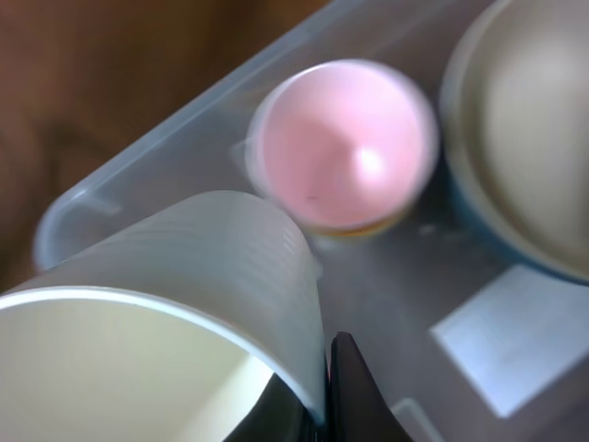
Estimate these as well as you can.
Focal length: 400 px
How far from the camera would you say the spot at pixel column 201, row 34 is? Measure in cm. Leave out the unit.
34.1
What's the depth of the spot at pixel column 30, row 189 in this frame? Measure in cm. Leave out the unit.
34.7
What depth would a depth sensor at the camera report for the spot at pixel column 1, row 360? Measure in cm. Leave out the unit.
9.3
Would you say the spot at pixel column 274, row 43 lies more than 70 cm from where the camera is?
No.
